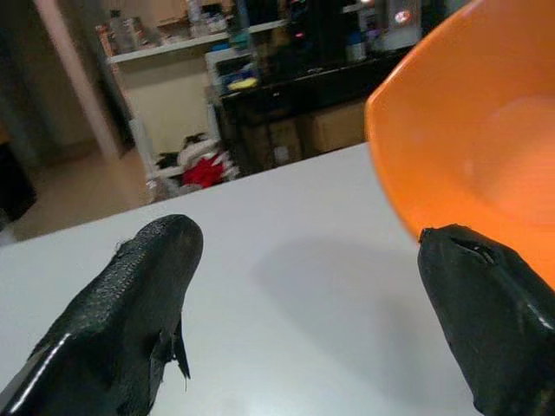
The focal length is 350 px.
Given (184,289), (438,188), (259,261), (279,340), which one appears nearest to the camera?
(184,289)

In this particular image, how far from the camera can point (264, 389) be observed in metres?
0.250

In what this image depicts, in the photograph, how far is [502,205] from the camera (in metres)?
0.218

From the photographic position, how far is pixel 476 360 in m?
0.077

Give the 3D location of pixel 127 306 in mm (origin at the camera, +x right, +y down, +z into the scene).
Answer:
(-28, 17, 63)

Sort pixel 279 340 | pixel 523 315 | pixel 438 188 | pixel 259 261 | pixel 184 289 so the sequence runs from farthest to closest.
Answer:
pixel 259 261 → pixel 279 340 → pixel 438 188 → pixel 184 289 → pixel 523 315

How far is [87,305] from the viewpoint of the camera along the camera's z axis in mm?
63

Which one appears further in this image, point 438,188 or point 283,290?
point 283,290

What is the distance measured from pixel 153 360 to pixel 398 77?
0.700 feet

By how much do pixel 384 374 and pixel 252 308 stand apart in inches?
5.21

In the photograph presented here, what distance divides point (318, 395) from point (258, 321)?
0.089 metres

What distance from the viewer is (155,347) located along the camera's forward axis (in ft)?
0.229

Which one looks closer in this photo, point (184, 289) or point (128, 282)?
point (128, 282)

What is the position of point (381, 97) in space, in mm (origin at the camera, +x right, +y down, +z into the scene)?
(62, -70, 219)

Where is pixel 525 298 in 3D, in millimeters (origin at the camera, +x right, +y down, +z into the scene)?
(44, 16, 64)

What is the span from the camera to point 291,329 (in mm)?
294

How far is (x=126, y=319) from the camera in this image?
62 mm

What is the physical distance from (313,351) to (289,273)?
10.3 cm

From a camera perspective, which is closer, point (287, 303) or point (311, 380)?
point (311, 380)

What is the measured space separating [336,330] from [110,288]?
9.65 inches

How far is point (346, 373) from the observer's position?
0.248m

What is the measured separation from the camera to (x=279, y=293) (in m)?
0.339

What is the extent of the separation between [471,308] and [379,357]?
199mm
